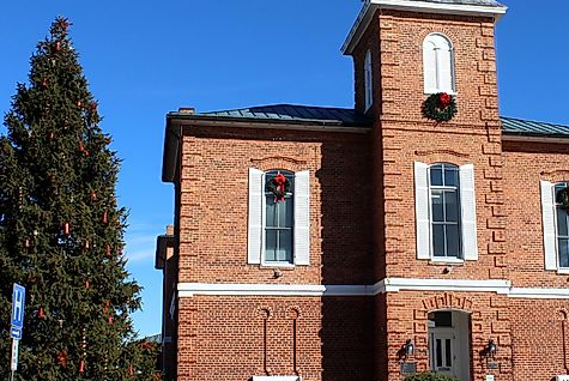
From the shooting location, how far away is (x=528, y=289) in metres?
24.5

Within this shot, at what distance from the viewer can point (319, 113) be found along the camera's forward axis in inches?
1032

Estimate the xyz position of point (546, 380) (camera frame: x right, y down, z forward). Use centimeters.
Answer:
(703, 508, 2419)

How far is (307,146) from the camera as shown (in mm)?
24358

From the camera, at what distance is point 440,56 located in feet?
79.5

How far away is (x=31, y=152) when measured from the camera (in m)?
19.4

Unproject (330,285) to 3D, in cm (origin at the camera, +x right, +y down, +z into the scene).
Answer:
(119, 248, 2366)

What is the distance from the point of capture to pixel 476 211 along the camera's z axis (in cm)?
2338

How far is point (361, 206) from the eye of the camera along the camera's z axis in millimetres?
24271

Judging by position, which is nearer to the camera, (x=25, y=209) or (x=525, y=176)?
(x=25, y=209)

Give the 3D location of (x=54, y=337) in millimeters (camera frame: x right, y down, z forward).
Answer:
(-4621, 2946, 18468)

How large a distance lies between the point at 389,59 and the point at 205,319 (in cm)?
829

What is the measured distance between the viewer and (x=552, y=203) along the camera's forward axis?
25.2m

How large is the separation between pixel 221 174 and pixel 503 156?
7.99 m

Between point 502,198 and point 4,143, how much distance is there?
12.5m

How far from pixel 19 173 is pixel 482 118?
11948 millimetres

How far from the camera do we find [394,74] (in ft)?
78.0

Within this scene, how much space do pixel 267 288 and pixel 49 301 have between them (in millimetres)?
6412

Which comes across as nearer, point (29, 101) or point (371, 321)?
point (29, 101)

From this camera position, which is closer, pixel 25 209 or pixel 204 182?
pixel 25 209

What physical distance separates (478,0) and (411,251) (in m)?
7.34
